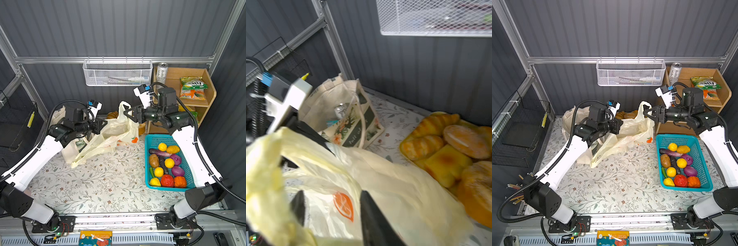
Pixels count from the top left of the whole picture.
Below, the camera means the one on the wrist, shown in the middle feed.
**Tell me how far into the scene the cream canvas tote at pixel 335,100 sits, measured from the camera. I need it in mm.**
581 mm

**How far away from the viewer does point 378,231 sit? I need it in mm.**
68 mm

**Who is nearer to the camera, point 411,158 or point 333,19?**
Point 411,158

**Tell me how far into the scene point 408,140 sits, measured from the camera. I need it in mm.**
550 mm

**What's the length of the vector from the cream canvas tote at pixel 335,100 to point 454,115? I need it in mm.**
425 mm

**how far away is point 246,76 from the camera in this shot
I need it in mm.**
472 mm

**please estimate depth for point 454,115
I need it in mm.**
552 mm

